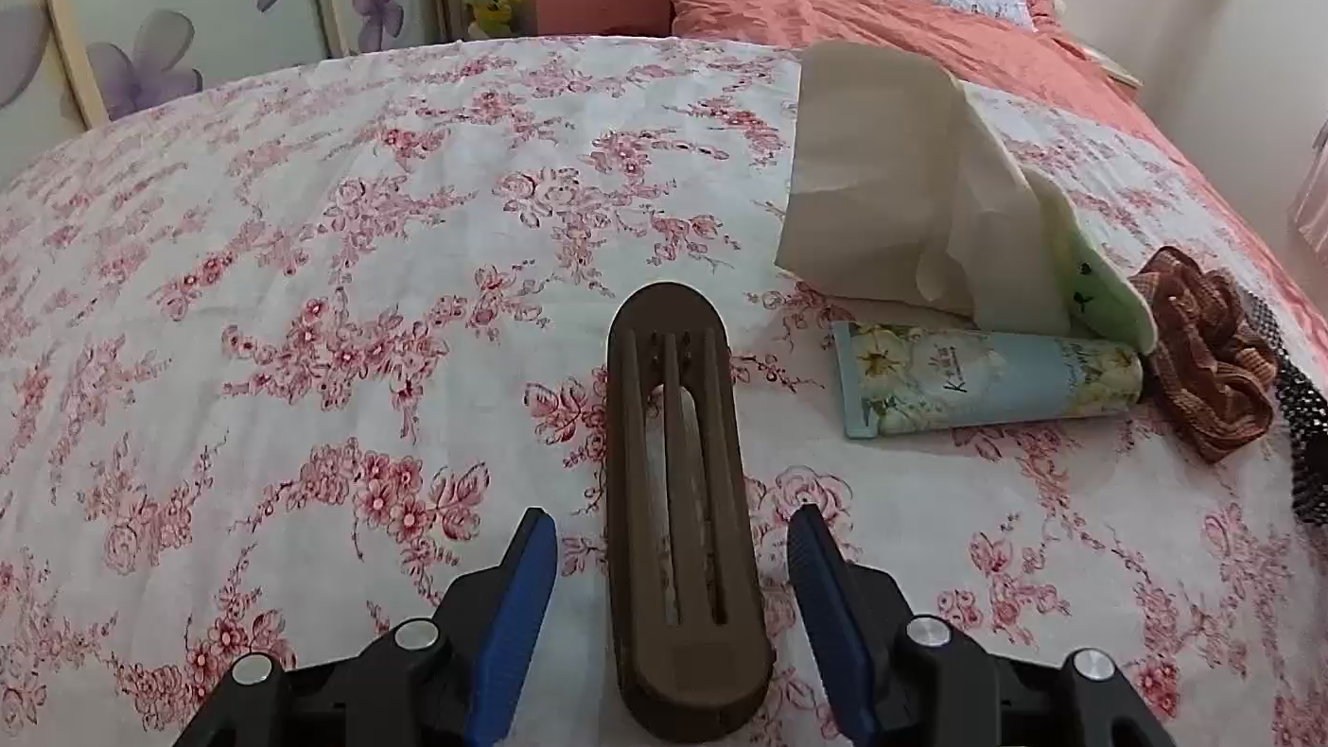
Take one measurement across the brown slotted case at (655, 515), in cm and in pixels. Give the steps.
Actual size ≈ 3.0 cm
Endpoints: (605, 523), (746, 503)
Size in pixels = √((746 - 605)² + (523 - 503)²) = 142 px
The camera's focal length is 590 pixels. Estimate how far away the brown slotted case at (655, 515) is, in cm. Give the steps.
Depth = focal length · actual size / size in pixels = 590 · 3.0 / 142 = 12.5 cm
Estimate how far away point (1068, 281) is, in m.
0.151
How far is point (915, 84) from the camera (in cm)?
13.8
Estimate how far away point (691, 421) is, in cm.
13.3
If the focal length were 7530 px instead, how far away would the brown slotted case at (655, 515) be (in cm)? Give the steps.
Depth = focal length · actual size / size in pixels = 7530 · 3.0 / 142 = 159.1 cm
